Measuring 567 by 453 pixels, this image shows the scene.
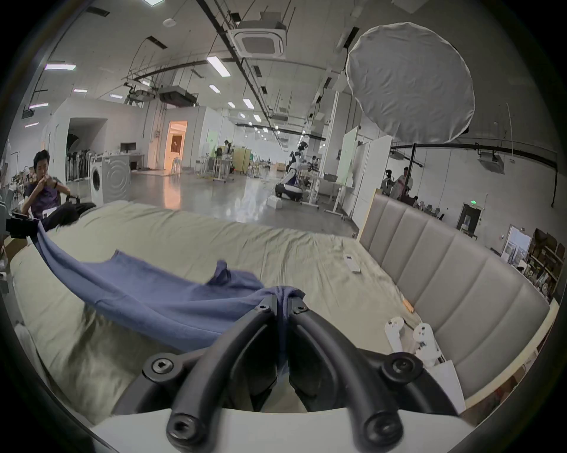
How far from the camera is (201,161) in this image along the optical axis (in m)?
5.932

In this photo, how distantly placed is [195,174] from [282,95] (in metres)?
5.108

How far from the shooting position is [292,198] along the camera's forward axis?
4.166 m

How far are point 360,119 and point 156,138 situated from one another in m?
8.337

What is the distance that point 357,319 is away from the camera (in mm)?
453

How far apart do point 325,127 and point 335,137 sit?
1.753 metres

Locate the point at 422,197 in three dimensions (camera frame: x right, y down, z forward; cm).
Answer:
(668.7, -141.9, 622.5)

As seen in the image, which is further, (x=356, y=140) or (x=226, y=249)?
(x=356, y=140)

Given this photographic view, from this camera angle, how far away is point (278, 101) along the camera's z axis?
6.349 meters

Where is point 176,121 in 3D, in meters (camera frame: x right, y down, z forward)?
(-4.635, -4.571, 5.343)

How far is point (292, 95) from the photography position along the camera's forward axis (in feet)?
19.190

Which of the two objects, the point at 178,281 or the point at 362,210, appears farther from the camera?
the point at 362,210

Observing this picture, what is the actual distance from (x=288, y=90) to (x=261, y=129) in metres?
2.137

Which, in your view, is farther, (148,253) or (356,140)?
(356,140)

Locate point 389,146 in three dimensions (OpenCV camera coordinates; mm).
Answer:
(1614, -1225, 2045)

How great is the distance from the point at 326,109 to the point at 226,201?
228.93 inches

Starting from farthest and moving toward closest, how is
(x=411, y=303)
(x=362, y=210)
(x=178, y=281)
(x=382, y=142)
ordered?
(x=362, y=210)
(x=382, y=142)
(x=411, y=303)
(x=178, y=281)

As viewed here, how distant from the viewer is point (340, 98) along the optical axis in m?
4.654

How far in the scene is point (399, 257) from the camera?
0.657 metres

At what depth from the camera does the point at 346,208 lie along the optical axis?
3.869 metres

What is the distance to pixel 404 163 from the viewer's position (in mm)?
6980

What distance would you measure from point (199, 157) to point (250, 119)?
9.592 ft

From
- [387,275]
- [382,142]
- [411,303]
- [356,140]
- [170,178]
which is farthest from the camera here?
[170,178]
